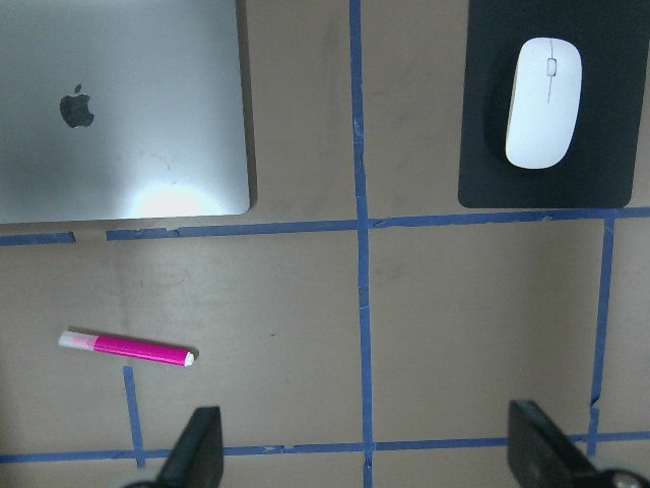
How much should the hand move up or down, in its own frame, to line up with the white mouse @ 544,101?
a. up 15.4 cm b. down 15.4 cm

a.

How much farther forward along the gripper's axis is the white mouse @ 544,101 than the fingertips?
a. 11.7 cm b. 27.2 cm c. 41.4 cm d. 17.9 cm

b.

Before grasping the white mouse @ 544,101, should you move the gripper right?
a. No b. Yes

b.

